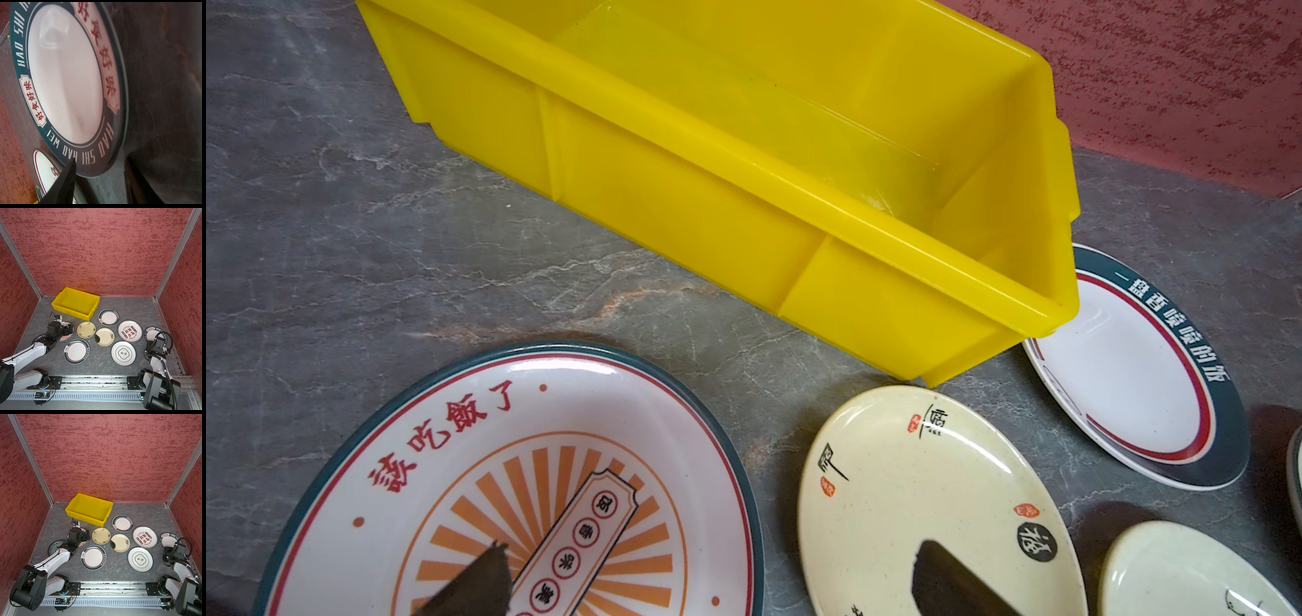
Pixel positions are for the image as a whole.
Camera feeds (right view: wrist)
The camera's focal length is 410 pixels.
In the left-right direction, the cream plate at (911, 475) is displaced from the claw by 113 mm to the right.
Looking down the gripper's axis, the fingertips are behind the yellow plastic bin at (669, 178) by 150 mm.
In the end effector frame, the vertical misalignment between the approach axis and the yellow plastic bin at (669, 178) is 60 mm up.
The gripper's remaining advance to be level with the cream plate at (911, 475) is 109 mm.
The gripper's remaining advance to be level with the orange sunburst plate at (536, 424) is 95 mm.
In this image, the yellow plastic bin at (669, 178) sits on the gripper's left.
